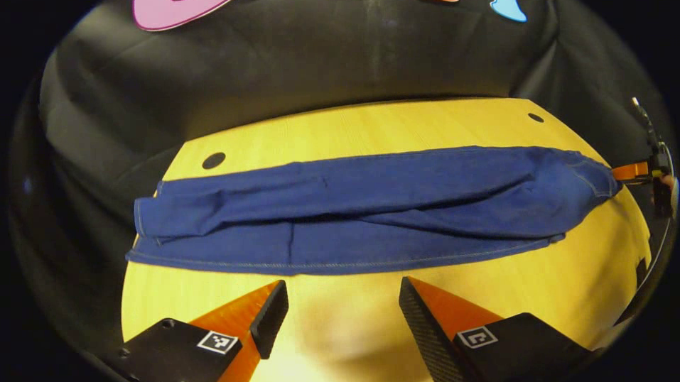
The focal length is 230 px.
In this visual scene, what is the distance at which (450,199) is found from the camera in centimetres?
24.5

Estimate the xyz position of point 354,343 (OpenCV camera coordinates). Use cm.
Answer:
(1.4, 15.9, 16.5)

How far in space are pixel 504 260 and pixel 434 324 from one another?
0.186 metres

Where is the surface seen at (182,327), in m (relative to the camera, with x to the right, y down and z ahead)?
(-0.066, 0.065, 0.061)

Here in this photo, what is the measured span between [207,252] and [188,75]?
0.386 m

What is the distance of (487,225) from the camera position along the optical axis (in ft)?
0.730

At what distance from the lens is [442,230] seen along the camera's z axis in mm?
228

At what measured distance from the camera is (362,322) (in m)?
0.178

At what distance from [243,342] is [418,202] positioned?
8.95 inches

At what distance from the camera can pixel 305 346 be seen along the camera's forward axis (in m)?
0.165

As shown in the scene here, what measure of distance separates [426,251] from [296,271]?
5.37 inches

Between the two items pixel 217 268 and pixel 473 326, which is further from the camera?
pixel 217 268

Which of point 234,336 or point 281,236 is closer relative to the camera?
point 234,336

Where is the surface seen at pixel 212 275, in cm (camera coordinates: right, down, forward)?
(-14.7, 11.1, 21.6)

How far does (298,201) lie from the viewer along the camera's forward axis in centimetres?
26.1

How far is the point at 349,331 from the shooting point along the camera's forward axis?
0.173 meters

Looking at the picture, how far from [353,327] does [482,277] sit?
144mm

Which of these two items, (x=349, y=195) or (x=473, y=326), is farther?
(x=349, y=195)

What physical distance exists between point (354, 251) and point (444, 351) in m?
0.169

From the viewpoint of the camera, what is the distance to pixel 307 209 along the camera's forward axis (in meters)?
0.254

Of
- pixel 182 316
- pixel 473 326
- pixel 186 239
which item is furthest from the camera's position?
pixel 186 239

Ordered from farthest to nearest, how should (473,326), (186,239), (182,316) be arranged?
(186,239) → (182,316) → (473,326)

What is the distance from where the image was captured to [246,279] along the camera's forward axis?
213 mm
